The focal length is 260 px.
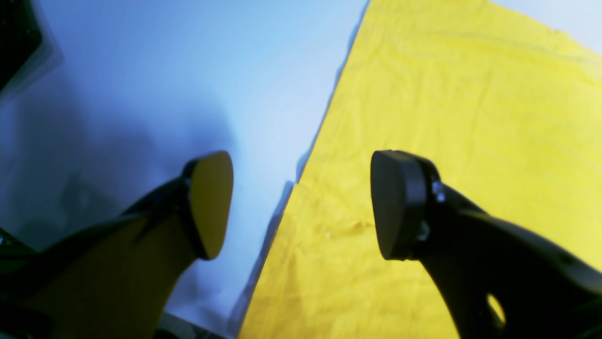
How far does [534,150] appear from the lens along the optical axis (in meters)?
0.237

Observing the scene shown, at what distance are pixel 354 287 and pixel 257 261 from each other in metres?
0.087

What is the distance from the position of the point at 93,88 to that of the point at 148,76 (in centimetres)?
5.8

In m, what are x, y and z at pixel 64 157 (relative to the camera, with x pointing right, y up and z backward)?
(-0.233, 0.014, -0.243)

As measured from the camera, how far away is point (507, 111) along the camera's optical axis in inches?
9.74

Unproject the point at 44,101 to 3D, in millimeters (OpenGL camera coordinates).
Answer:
(-267, 72, -256)

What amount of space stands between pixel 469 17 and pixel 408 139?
15.5 centimetres

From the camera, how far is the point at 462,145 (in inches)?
9.59

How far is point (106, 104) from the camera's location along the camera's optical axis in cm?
25.4

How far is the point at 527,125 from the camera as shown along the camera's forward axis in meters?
0.243

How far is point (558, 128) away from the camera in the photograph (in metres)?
0.240

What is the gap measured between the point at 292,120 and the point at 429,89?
0.141m

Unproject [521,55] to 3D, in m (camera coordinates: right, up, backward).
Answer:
(0.221, 0.120, -0.259)

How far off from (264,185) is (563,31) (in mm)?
344

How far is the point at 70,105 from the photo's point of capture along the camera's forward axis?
0.834 feet

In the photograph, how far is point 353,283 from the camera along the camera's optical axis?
21.6 centimetres

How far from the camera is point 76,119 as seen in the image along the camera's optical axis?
251mm
